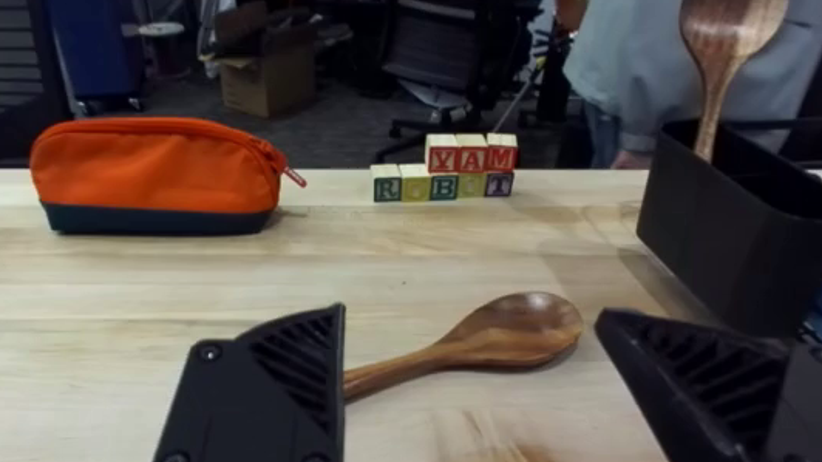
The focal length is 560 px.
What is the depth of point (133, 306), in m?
0.46
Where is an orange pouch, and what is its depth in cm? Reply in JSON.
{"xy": [136, 175], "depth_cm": 52.3}
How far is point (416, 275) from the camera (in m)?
0.49
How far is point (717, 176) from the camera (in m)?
0.37
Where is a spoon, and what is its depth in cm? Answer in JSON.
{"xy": [524, 328], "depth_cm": 42.8}
